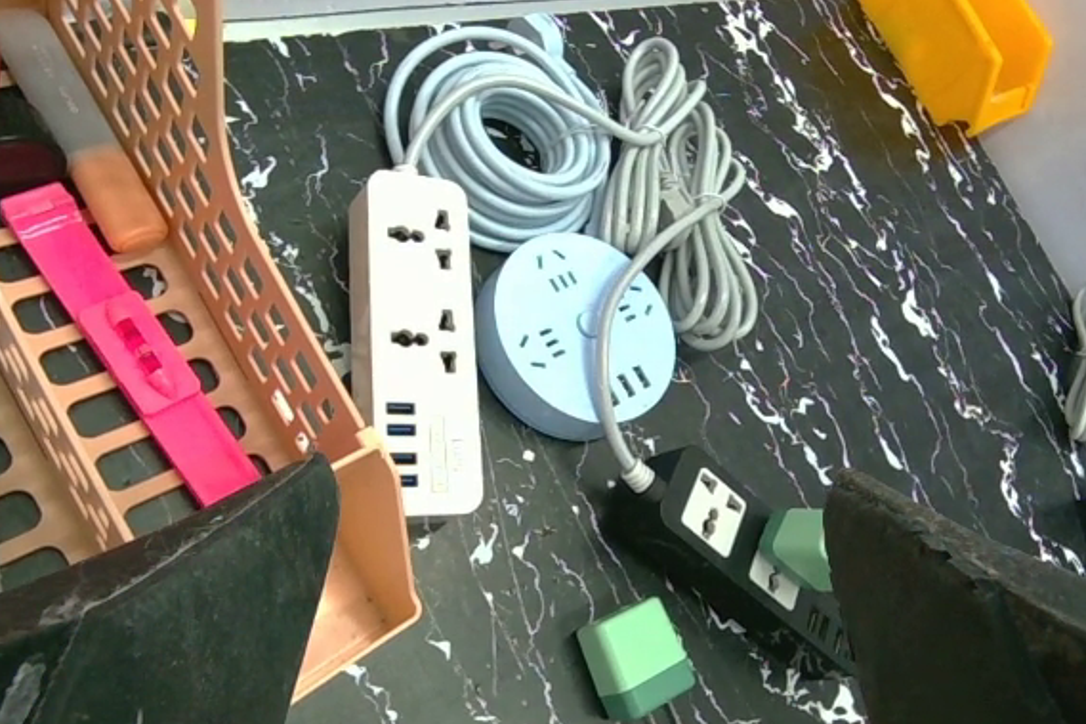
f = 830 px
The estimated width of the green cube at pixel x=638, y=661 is 0.046 meters.
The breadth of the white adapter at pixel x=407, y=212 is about 0.054 meters.
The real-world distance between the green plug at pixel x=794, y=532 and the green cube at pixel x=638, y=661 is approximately 0.099 meters.
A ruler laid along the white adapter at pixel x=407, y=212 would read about 0.157 meters.
